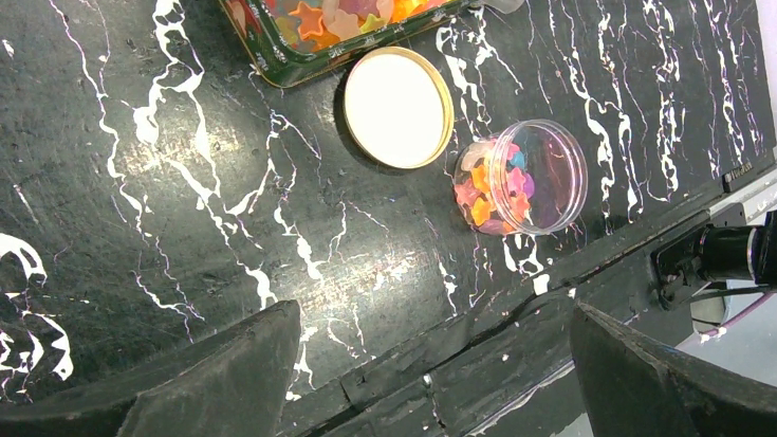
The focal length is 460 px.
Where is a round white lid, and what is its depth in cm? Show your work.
Pixel: (400, 114)
Edges: (356, 66), (441, 151)
Size in pixels = √((441 - 356)² + (151 - 66)²) = 120 px
True size ≈ 8.4 cm
Distance = focal length · true size / size in pixels = 460 · 8.4 / 120 = 32.2 cm
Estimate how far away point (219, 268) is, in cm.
27.2
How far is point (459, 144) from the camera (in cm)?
36.2
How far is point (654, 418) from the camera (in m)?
0.09
